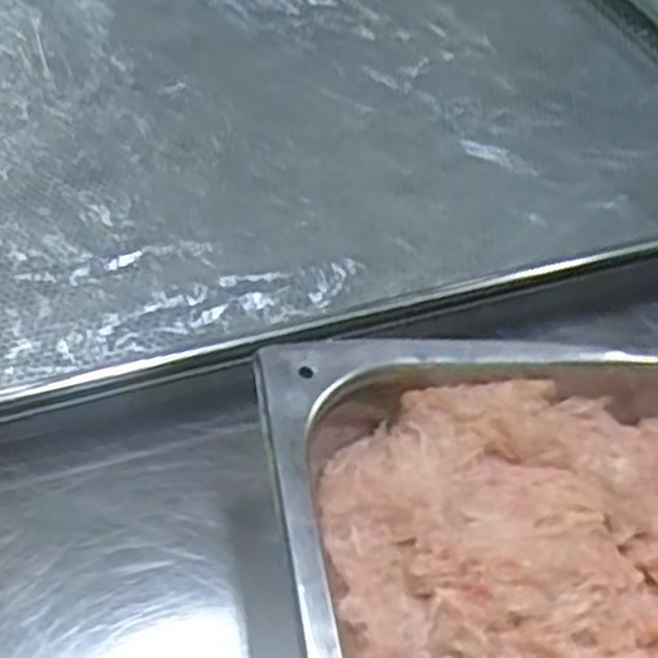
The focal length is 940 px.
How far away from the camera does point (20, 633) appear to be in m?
0.328

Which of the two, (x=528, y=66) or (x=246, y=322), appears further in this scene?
(x=528, y=66)

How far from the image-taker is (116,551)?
359 mm

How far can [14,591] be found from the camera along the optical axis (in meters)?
0.340

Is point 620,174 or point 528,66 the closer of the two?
point 620,174

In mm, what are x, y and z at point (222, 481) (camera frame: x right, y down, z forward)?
(-46, 65, 392)

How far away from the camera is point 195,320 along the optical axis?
0.436m

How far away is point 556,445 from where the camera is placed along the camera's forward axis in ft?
1.193

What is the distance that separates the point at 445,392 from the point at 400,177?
213mm

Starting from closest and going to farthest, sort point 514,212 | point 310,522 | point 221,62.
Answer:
point 310,522
point 514,212
point 221,62

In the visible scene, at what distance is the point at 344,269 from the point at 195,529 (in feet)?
0.514

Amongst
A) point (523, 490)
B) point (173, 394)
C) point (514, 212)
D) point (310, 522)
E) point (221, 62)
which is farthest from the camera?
point (221, 62)

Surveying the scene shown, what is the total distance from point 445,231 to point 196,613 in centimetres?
26.0

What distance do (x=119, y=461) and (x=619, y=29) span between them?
0.500m

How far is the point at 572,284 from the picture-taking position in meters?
0.499

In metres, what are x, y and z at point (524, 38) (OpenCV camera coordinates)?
(0.132, -0.197, 0.685)

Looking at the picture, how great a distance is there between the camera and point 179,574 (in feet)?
1.176

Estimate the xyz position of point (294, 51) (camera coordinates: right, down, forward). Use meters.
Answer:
(-0.025, -0.180, 0.635)

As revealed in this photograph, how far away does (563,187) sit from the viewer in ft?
1.853

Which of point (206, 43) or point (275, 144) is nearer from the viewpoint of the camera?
point (275, 144)

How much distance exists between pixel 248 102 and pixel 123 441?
262mm

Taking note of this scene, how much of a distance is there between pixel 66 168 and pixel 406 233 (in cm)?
18.9

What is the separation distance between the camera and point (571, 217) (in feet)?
1.791
